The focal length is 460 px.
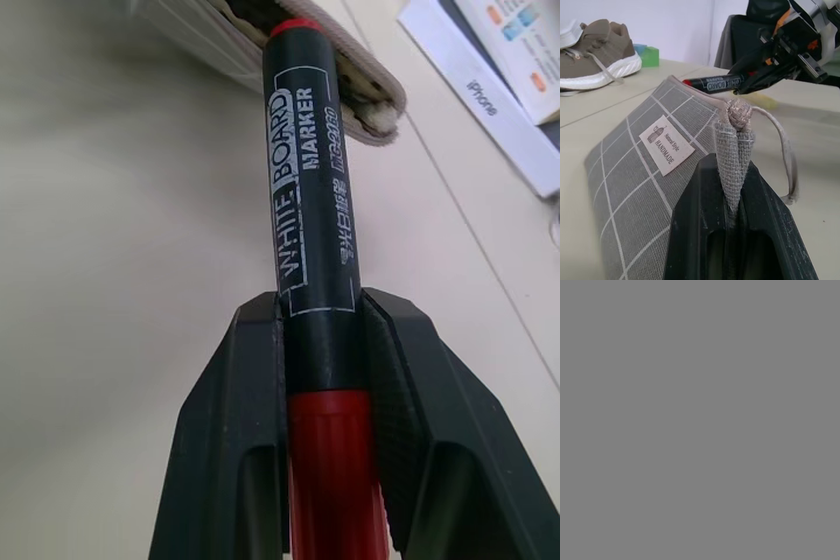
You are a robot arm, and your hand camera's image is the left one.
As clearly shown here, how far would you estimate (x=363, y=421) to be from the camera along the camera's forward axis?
0.078 metres

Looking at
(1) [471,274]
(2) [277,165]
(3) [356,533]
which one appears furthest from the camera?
(1) [471,274]

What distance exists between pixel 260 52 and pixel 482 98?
271 millimetres

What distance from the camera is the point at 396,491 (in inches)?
2.69

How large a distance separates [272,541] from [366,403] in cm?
2.8

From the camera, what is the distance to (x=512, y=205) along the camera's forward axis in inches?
12.85

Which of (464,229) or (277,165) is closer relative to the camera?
(277,165)

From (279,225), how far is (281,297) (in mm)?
15

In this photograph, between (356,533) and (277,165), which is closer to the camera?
(356,533)

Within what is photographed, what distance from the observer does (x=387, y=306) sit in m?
0.083

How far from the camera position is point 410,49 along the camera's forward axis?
33.3cm

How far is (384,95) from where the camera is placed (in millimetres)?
126

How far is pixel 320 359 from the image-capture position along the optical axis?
82 mm

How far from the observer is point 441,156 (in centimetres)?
30.1

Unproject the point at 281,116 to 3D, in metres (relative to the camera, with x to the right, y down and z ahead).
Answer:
(0.000, -0.036, 0.100)

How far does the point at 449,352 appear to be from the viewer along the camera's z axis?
0.074m

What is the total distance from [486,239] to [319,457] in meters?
0.255

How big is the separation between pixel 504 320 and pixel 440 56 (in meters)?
0.200

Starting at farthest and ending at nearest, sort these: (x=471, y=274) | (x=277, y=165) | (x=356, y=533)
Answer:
1. (x=471, y=274)
2. (x=277, y=165)
3. (x=356, y=533)

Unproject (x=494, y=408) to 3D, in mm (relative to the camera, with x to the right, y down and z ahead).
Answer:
(30, 18, 64)

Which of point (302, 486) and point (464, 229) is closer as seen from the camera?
point (302, 486)

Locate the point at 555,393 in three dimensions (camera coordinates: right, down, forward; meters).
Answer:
(0.163, 0.067, 0.271)
